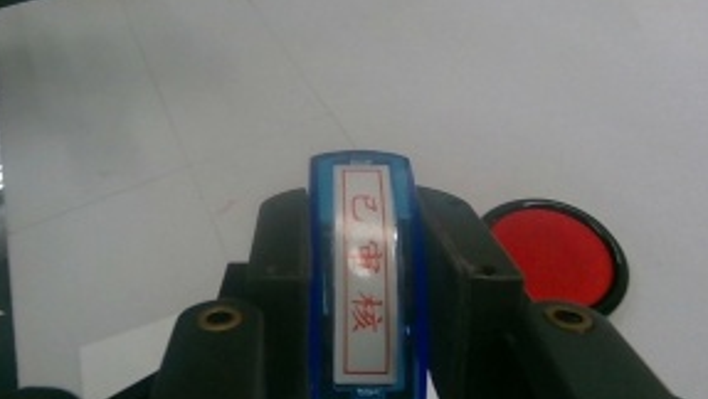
Does the spot at pixel (198, 23) lie beyond 20 cm of the camera? Write 1 for yes and 0 for no. Answer: 1
How much greater is the camera distance to the spot at pixel (694, 168) than to the spot at pixel (543, 390)? Give it in centimetres. Answer: 23.2 cm.
Of the spot at pixel (536, 259) and the spot at pixel (279, 397), which has the smaller depth? Answer: The spot at pixel (279, 397).
The spot at pixel (164, 227) is how far from the camera? Give it in centimetres. Answer: 28.3 cm.
Tell me how far it is between the spot at pixel (164, 227) and the spot at pixel (543, 390). Give it in centimetres. Answer: 25.2 cm.
How far into the scene is the spot at pixel (87, 237), counting from the camera? Give it in centimetres. Answer: 28.0 cm.
